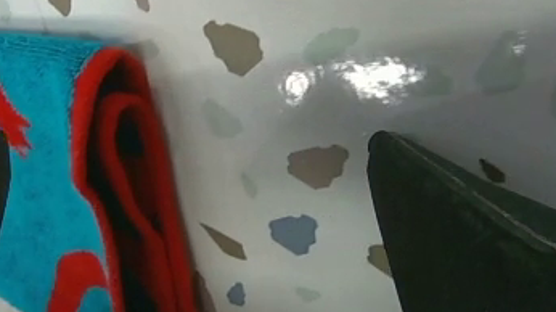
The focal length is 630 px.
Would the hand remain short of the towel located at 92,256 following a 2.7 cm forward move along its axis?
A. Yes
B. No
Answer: B
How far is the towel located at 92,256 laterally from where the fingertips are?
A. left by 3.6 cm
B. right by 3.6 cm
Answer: A
